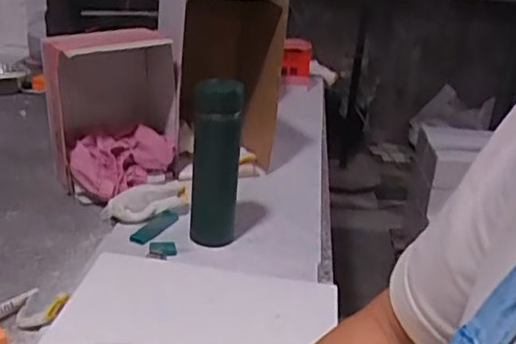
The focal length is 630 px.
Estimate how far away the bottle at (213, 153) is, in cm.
87.0
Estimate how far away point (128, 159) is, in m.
1.03
